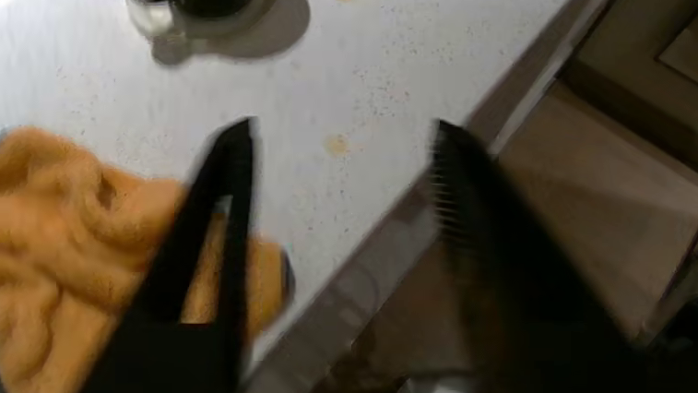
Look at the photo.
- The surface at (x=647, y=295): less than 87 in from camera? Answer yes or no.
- Yes
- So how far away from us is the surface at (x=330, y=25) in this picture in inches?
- 17.4 in
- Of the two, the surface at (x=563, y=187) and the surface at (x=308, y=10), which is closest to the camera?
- The surface at (x=308, y=10)
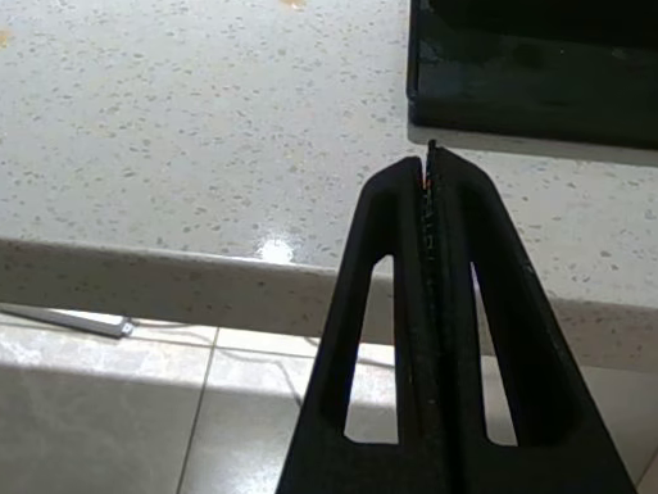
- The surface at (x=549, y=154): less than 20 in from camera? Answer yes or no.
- Yes
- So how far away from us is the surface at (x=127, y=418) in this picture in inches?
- 48.7 in
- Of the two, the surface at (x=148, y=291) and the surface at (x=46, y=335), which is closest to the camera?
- The surface at (x=148, y=291)
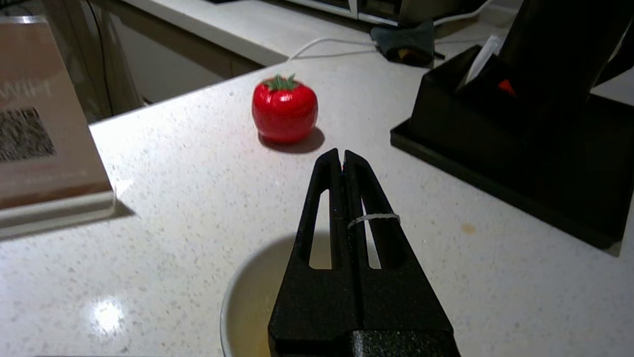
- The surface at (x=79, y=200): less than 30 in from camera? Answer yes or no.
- Yes
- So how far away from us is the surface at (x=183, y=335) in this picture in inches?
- 9.1 in
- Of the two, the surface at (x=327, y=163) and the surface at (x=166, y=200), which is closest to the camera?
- The surface at (x=327, y=163)
